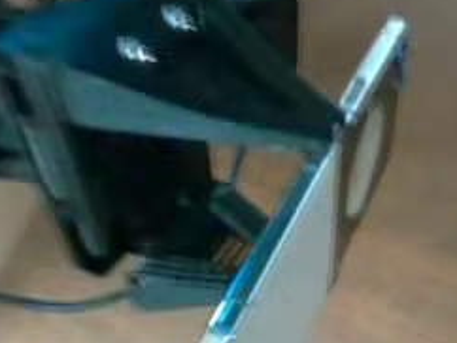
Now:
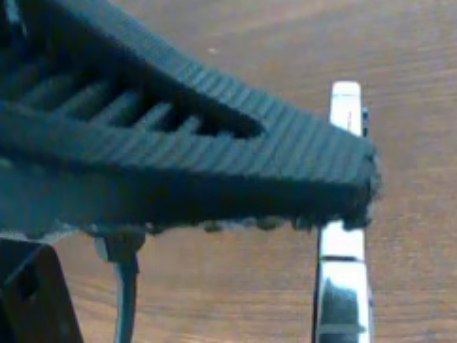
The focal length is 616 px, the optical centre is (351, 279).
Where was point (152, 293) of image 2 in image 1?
[261, 166]
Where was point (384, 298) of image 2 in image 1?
[432, 206]
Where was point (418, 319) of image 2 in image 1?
[451, 226]
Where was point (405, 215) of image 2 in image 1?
out of view
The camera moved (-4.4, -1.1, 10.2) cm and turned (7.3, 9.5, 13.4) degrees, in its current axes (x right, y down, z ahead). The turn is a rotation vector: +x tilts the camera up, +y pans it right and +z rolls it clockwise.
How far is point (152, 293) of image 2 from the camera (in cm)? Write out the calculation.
Match in image 1: (261, 166)
Lens distortion: small
Without the rotation = (261, 166) rotated by (-7.3, -9.5, -13.4) degrees = (140, 279)
Disparity in y = 279 - 293 = -14 px
Pixels from centre = 279 - 279 = 0 px
Depth = (focal length · move down - pixels from centre · move ahead) / disparity = (616 · (-1.1) - 0 · 10.2) / (-14) = (-677.6 - 0) / (-14) = -677.6 / (-14) = 48.4 cm
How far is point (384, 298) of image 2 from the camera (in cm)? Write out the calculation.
Match in image 1: (432, 206)
Lens distortion: small
Without the rotation = (432, 206) rotated by (-7.3, -9.5, -13.4) degrees = (320, 280)
Disparity in x = 320 - 384 = -64 px
Pixels from centre = 320 - 351 = -31 px
Depth = (focal length · move right - pixels from centre · move ahead) / disparity = (616 · (-4.4) - (-31) · 10.2) / (-64) = (-2710.4 - (-316.2)) / (-64) = -2394.2 / (-64) = 37.4 cm
